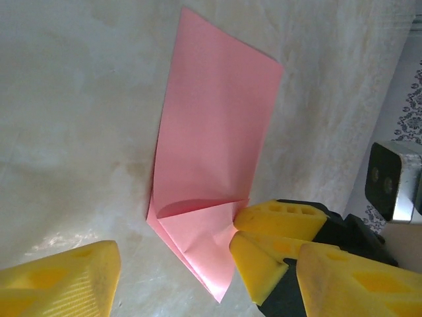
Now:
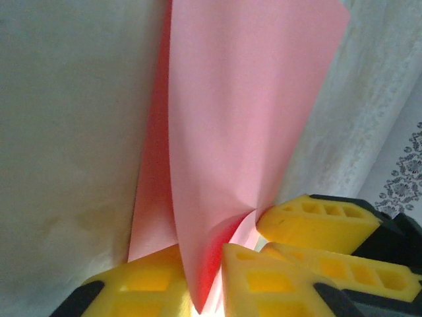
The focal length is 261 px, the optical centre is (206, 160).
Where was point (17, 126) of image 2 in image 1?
[112, 112]
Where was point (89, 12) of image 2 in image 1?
[142, 68]
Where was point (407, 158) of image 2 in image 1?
hidden
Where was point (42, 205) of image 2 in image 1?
[114, 153]
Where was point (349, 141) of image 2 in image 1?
[314, 160]
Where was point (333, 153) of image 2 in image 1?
[299, 167]
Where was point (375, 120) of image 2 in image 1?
[339, 146]
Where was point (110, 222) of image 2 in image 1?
[142, 173]
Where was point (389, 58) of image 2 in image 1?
[336, 95]
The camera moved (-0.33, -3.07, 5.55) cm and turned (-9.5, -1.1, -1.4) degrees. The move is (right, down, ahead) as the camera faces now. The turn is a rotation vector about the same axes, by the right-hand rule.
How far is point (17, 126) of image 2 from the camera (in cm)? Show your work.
In image 1: (112, 112)
Lens distortion: small
Corrected for the turn = (112, 112) rotated by (9.5, 1.1, 1.4) degrees = (115, 64)
Shift in x = 115 - 17 = 98 px
Pixels from centre = 115 - 206 = -91 px
Depth = (focal length * move right - pixels from centre * move ahead) / shift = (261 * (-0.33) - (-91) * 5.55) / 98 = (-86.13 - (-505.05)) / 98 = 418.92 / 98 = 4.3 cm
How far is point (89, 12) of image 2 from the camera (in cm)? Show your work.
In image 1: (142, 68)
Lens distortion: small
Corrected for the turn = (142, 68) rotated by (9.5, 1.1, 1.4) degrees = (146, 15)
Shift in x = 146 - 89 = 57 px
Pixels from centre = 146 - 206 = -60 px
Depth = (focal length * move right - pixels from centre * move ahead) / shift = (261 * (-0.33) - (-60) * 5.55) / 57 = (-86.13 - (-333)) / 57 = 246.87 / 57 = 4.3 cm
